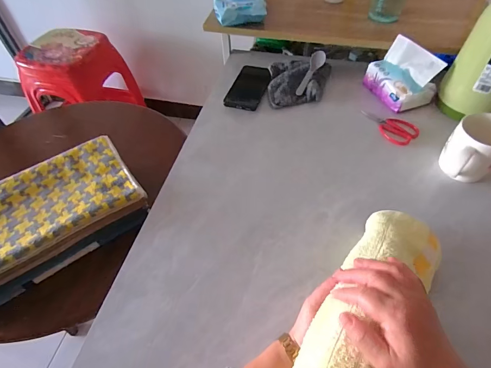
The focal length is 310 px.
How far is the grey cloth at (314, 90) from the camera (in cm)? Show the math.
Opposite edges: (269, 70), (331, 70)
Real size across the view ≈ 14.2 cm
Apparent size = 331 − 269 = 62 px
Distance from the camera = focal length × real size / apparent size = 310 × 14.2 / 62 = 71.0 cm
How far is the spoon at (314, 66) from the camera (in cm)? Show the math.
Opposite edges: (321, 50), (301, 95)
Real size across the view ≈ 11.0 cm
Apparent size = √((321 − 301)² + (95 − 50)²) = 49 px
Distance from the camera = focal length × real size / apparent size = 310 × 11.0 / 49 = 69.6 cm
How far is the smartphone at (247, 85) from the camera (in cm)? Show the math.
Opposite edges: (258, 66), (237, 108)
Real size across the view ≈ 10.9 cm
Apparent size = √((258 − 237)² + (108 − 66)²) = 47 px
Distance from the camera = focal length × real size / apparent size = 310 × 10.9 / 47 = 71.9 cm
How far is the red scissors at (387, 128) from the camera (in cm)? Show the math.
Opposite edges: (364, 115), (418, 129)
Real size across the view ≈ 11.4 cm
Apparent size = √((418 − 364)² + (129 − 115)²) = 56 px
Distance from the camera = focal length × real size / apparent size = 310 × 11.4 / 56 = 63.1 cm
